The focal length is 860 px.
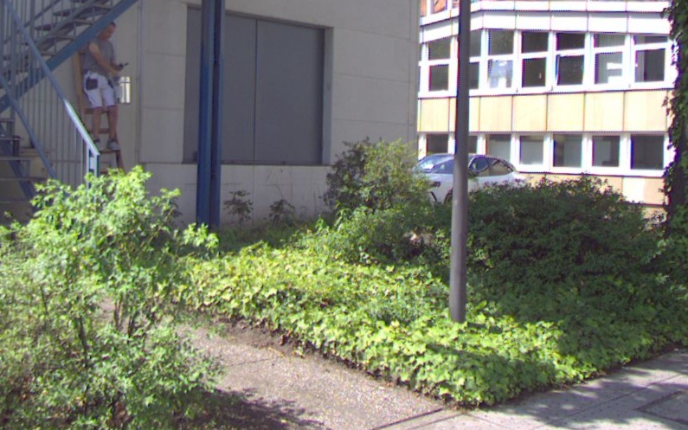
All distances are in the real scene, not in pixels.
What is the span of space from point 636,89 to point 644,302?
69.8 ft

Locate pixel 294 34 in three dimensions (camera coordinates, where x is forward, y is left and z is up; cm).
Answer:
(1402, 83, 286)

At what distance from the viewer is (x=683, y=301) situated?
7.20m

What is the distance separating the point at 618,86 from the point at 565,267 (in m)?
21.2

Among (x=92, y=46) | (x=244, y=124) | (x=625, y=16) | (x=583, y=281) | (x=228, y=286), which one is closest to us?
(x=228, y=286)

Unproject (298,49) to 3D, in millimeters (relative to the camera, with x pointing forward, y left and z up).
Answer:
(14252, 765, 2646)

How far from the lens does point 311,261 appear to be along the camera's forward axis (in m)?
7.42

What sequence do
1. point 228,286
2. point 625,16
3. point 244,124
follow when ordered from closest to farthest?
point 228,286
point 244,124
point 625,16

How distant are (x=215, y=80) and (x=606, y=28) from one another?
18922 mm

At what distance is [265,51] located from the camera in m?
13.5

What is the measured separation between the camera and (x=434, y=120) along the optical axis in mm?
31584

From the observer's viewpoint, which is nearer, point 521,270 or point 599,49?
point 521,270

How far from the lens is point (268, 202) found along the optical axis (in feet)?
44.7

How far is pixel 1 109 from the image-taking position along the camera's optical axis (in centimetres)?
887

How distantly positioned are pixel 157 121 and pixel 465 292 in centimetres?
637

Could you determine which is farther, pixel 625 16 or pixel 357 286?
pixel 625 16

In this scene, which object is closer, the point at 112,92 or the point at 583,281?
the point at 583,281

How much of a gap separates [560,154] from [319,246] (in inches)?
900

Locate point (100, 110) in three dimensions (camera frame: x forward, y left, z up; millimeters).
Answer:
(10793, 3157, 1298)

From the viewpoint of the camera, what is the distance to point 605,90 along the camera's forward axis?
27529mm

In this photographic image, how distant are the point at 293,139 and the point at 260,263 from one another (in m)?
6.92

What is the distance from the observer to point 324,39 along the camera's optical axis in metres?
14.5

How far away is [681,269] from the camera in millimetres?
7402
